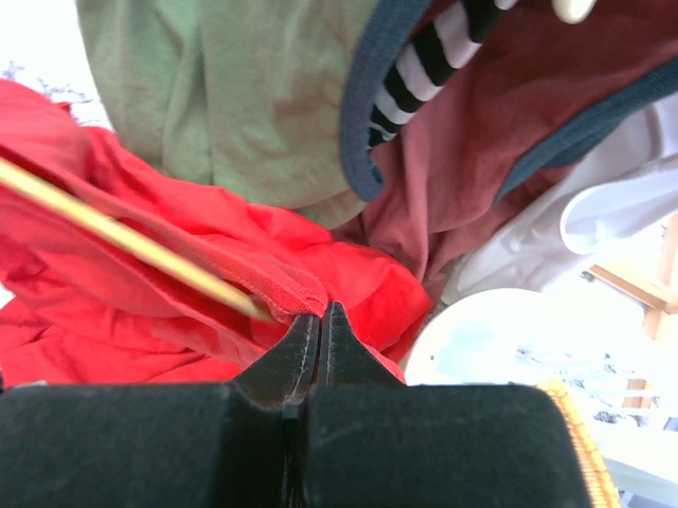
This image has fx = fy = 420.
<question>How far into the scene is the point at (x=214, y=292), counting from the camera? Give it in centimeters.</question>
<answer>19.8 cm</answer>
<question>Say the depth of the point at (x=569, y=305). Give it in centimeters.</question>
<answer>31.0 cm</answer>
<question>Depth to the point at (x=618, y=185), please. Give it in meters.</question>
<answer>0.227 m</answer>
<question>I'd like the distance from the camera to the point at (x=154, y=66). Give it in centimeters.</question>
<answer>29.0 cm</answer>
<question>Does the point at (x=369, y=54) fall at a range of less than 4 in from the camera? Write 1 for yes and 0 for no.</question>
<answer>0</answer>
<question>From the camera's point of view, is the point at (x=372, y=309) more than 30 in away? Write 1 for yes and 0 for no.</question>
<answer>0</answer>
